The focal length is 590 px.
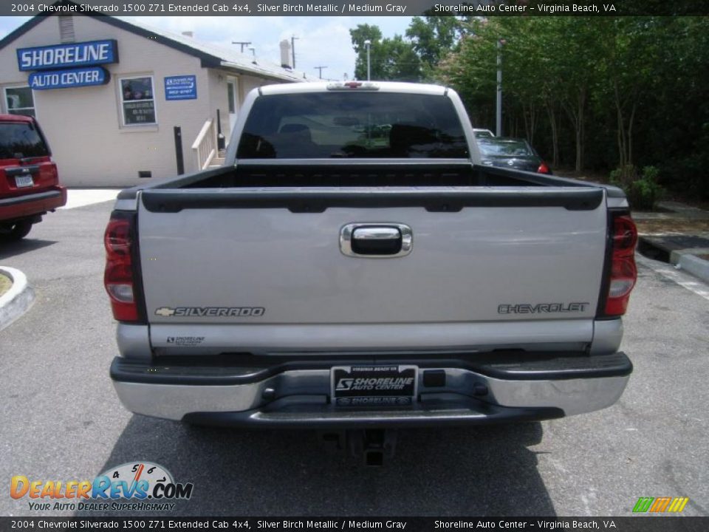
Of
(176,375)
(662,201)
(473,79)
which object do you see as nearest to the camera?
(176,375)

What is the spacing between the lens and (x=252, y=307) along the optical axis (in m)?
2.54

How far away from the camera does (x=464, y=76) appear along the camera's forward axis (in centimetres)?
2662

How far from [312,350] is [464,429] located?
4.82ft

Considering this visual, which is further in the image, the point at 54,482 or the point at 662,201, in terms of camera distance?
the point at 662,201

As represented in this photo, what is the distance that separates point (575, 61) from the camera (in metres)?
13.3

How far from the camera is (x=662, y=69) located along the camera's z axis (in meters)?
11.7

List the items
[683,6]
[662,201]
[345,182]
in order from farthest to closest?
[662,201] > [683,6] > [345,182]

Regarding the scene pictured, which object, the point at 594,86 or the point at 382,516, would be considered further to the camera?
the point at 594,86

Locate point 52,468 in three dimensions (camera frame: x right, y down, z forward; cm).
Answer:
(-164, 110, 323)

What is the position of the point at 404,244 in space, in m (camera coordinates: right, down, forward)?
(0.21, -0.09, 2.48)

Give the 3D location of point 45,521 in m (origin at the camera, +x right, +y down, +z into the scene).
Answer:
(-1.47, 1.21, 2.82)

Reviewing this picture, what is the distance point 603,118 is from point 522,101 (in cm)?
650

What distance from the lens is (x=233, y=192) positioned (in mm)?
2461

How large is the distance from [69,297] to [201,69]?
1143cm

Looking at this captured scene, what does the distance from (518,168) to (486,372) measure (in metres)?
9.31

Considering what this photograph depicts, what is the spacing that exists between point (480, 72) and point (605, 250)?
2289 centimetres

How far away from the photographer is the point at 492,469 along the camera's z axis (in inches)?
126

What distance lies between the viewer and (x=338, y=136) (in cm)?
464

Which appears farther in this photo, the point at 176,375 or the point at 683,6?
the point at 683,6

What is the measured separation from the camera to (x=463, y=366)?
2.57m

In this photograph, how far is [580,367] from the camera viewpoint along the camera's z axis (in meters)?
2.54

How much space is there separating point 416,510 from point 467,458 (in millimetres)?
578
